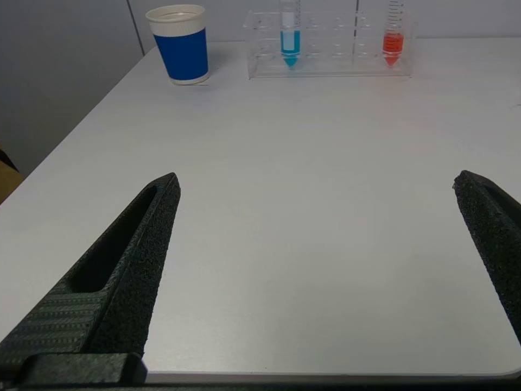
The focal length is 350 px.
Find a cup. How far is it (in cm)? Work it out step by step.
Pixel: (178, 20)
Edge pixels: (157, 46), (206, 43)
Span in pixels = sqrt((206 - 157)^2 + (46 - 43)^2) = 49 px
Real span: about 6.5 cm
Distance from the camera = focal length * real span / span in pixels = 350 * 6.5 / 49 = 46.4 cm
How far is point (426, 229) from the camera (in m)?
0.29
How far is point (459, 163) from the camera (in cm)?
35.6
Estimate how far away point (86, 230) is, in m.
0.30
